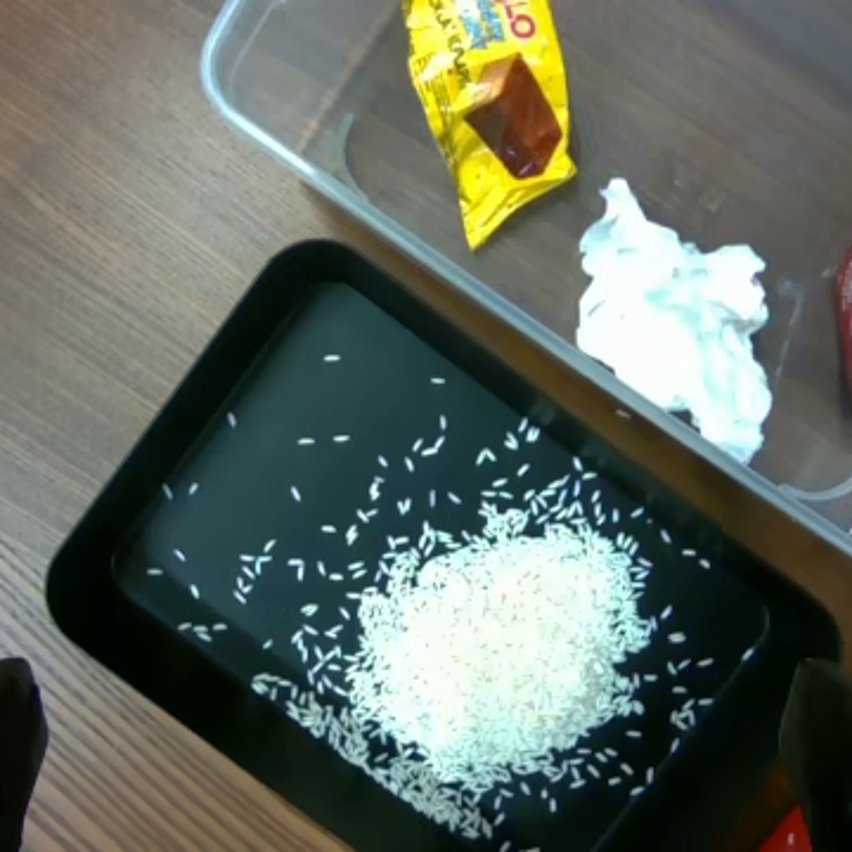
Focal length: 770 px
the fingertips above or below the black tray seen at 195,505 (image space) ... Below
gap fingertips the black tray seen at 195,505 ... 258 millimeters
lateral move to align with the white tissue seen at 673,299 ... Right: 97 millimeters
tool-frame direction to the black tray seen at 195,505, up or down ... Down
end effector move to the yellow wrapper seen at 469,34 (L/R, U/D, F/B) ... Right: 17 millimeters, up: 78 millimeters, forward: 234 millimeters
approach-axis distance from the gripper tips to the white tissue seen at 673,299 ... 217 millimeters
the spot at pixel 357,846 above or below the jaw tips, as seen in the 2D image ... Below
